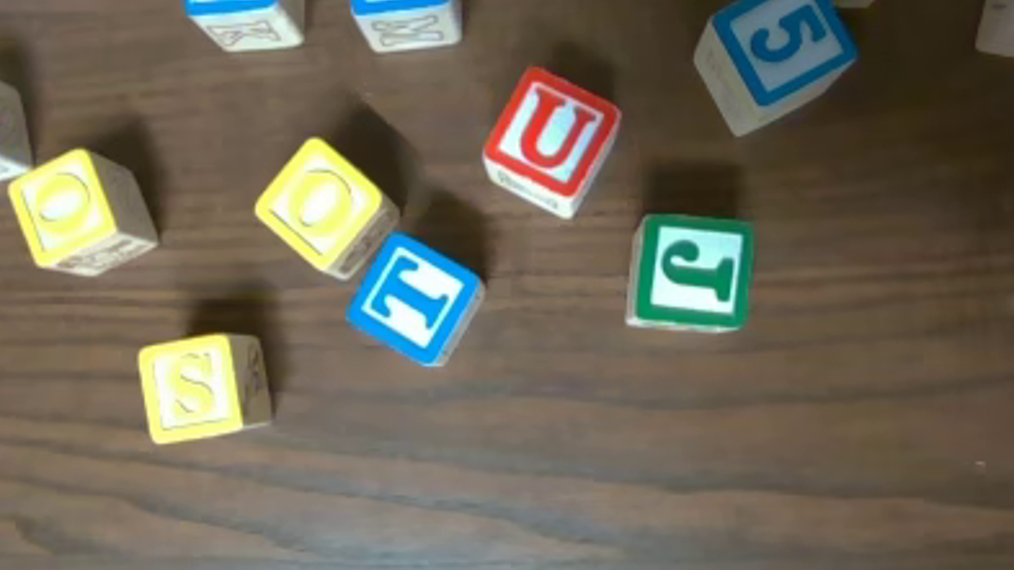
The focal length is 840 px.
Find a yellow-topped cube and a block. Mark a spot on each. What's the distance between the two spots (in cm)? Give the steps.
Yellow-topped cube: at (328, 212), depth ≈ 24.8 cm
Block: at (550, 140), depth ≈ 23.8 cm
Gap in the image plane ≈ 6.7 cm
Depth gap = 24.8 - 23.8 = 1.0 cm
Distance = √(gap in the image plane² + depth gap²) = √(6.7² + 1.0²) = 6.8 cm
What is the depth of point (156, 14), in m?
0.289
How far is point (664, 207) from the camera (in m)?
0.262
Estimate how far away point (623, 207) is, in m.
0.264
